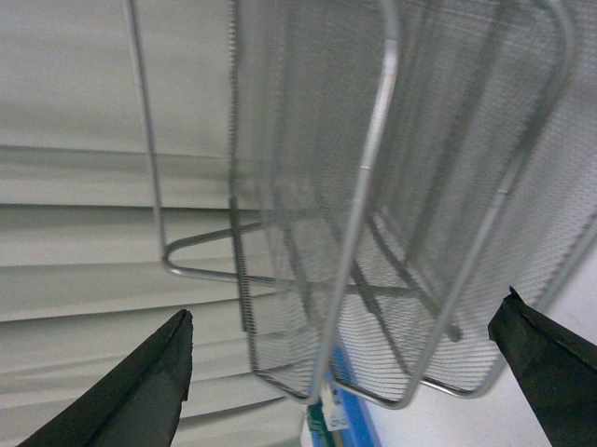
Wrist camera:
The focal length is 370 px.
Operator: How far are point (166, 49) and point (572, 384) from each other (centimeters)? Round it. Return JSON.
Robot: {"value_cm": 43}
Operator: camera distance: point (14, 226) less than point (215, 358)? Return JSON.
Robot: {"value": true}
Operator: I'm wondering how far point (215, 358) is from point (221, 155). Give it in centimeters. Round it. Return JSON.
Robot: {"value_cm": 41}
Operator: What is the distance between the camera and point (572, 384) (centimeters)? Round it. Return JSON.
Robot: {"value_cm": 8}
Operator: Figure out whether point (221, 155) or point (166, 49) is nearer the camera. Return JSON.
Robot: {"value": "point (166, 49)"}
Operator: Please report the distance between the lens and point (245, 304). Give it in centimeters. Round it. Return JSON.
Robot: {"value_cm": 32}
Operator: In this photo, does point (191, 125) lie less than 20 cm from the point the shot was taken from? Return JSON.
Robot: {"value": false}
